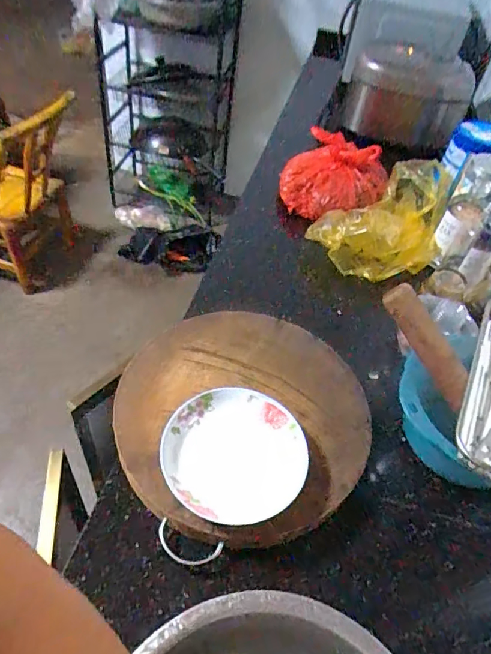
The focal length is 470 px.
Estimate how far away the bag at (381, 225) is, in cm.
99.0
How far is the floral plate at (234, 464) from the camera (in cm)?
58.3
